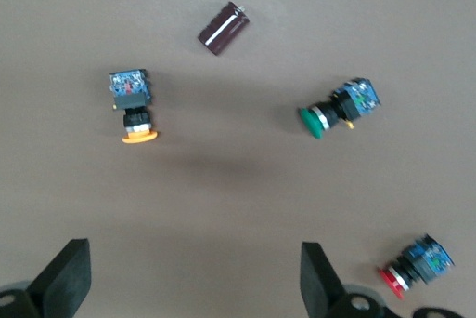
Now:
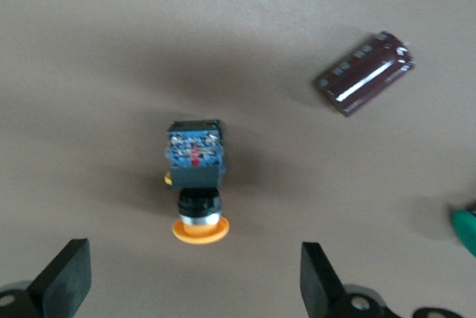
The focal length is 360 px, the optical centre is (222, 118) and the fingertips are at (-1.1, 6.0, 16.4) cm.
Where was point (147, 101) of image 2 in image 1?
[97, 61]
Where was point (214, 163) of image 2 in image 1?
[140, 90]
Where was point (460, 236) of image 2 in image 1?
[306, 126]
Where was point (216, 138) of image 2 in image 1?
[139, 75]
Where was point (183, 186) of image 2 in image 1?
[123, 107]
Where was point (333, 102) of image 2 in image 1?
[209, 48]
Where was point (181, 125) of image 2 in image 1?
[118, 71]
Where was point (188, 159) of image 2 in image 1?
[124, 90]
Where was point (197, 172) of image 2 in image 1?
[130, 98]
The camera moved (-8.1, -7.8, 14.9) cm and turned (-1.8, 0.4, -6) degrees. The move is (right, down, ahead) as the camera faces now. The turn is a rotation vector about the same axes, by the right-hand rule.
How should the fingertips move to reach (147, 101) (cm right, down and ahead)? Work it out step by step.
Match in image 1: (97, 61)
Lens distortion: small
Without the rotation = (97, 61) rotated by (1.8, -0.4, 6) degrees = (101, 36)
Parallax in y = 36 − 101 = -65 px
Pixels from centre = 36 − 118 = -82 px
Depth = (focal length × move down − pixels from centre × move ahead) / parallax = (360 × (-7.8) − (-82) × 14.9) / (-65) = (-2808 − (-1221.8)) / (-65) = -1586.2 / (-65) = 24.4 cm
Right of the camera = (x − centre x) × depth / focal length = (147 − 222) × 24.4 / 360 = -5.1 cm
Down from the camera = (y − centre y) × depth / focal length = (101 − 118) × 24.4 / 360 = -1.2 cm
From the fingertips = (right, down, depth) − fingertips = (-5.1, -1.2, 24.4) − (-1.1, 6.0, 16.4) = (-4.0, -7.2, 8.0) cm
Between the fingers? no
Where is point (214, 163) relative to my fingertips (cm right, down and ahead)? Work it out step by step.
Match in image 1: (140, 90)
Lens distortion: small
Without the rotation = (140, 90) rotated by (1.8, -0.4, 6) degrees = (141, 70)
Parallax in y = 70 − 163 = -93 px
Pixels from centre = 70 − 118 = -48 px
Depth = (focal length × move down − pixels from centre × move ahead) / parallax = (360 × (-7.8) − (-48) × 14.9) / (-93) = (-2808 − (-715.2)) / (-93) = -2092.8 / (-93) = 22.5 cm
Right of the camera = (x − centre x) × depth / focal length = (214 − 222) × 22.5 / 360 = -0.5 cm
Down from the camera = (y − centre y) × depth / focal length = (163 − 118) × 22.5 / 360 = 2.8 cm
From the fingertips = (right, down, depth) − fingertips = (-0.5, 2.8, 22.5) − (-1.1, 6.0, 16.4) = (0.6, -3.2, 6.1) cm
Between the fingers? no
